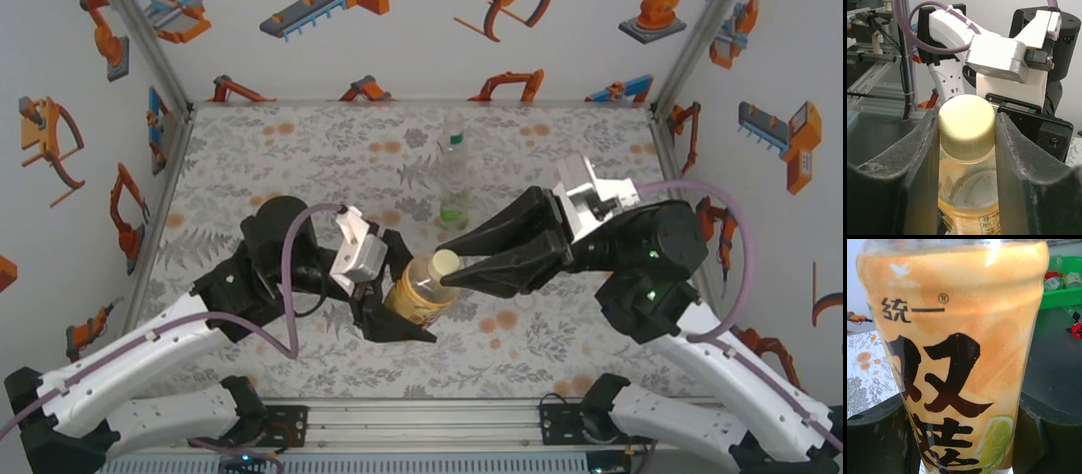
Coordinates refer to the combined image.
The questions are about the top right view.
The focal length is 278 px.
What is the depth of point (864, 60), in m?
1.30
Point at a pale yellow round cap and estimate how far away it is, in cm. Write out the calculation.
Position in the image: (967, 122)
Edge pixels: (967, 94), (967, 160)
Apparent size = 160 − 94 = 66 px
Physical size ≈ 3.2 cm
Distance from the camera = focal length × physical size ÷ apparent size = 278 × 3.2 ÷ 66 = 13.5 cm
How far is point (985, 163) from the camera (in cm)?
13.8
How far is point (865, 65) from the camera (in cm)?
131.3
